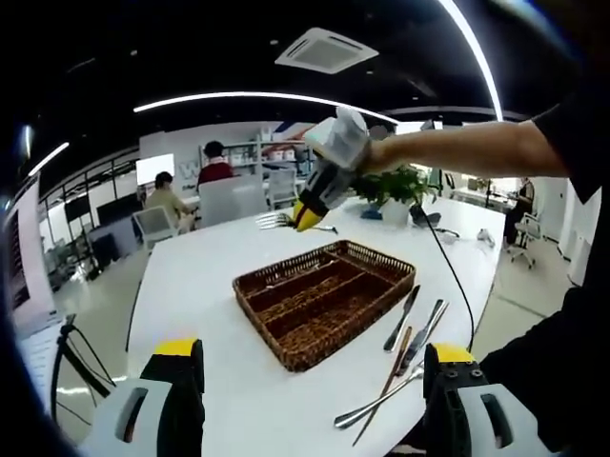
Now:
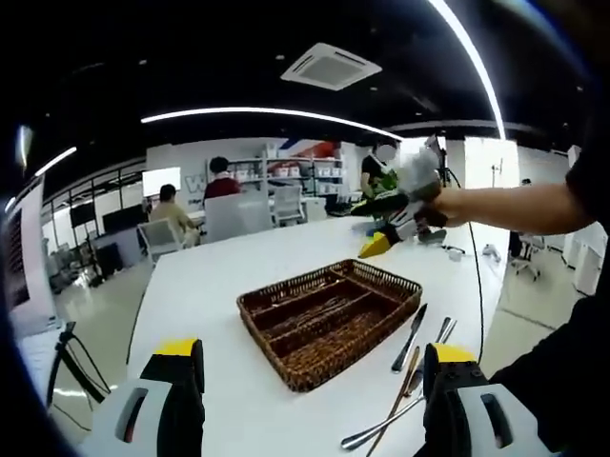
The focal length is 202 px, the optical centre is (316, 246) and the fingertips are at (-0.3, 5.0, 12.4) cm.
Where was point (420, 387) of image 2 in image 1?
[411, 367]
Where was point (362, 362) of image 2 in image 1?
[356, 341]
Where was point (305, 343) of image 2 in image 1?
[300, 323]
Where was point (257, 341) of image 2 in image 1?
[253, 322]
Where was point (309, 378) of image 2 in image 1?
[305, 358]
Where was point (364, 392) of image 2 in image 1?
[358, 371]
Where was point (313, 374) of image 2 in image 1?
[308, 354]
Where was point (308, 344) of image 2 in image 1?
[303, 324]
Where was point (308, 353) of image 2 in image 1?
[303, 333]
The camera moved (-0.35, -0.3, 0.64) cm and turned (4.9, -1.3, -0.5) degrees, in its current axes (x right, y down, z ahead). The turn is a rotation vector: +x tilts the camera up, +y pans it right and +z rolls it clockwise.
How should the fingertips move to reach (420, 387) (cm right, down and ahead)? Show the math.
In image 1: (411, 367)
Lens distortion: too large to triangulate
Depth ≈ 21.8 cm
Right of the camera ≈ 15.6 cm
Down from the camera ≈ 21.2 cm
Offset = (right, down, depth) - fingertips = (15.6, 21.2, 21.8) - (-0.3, 5.0, 12.4) = (15.9, 16.2, 9.4) cm
Between the fingers? no
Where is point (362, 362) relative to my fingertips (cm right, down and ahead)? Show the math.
In image 1: (356, 341)
Lens distortion: too large to triangulate
Depth ≈ 29.0 cm
Right of the camera ≈ 7.7 cm
Down from the camera ≈ 19.2 cm
Offset = (right, down, depth) - fingertips = (7.7, 19.2, 29.0) - (-0.3, 5.0, 12.4) = (8.0, 14.2, 16.6) cm
Between the fingers? no
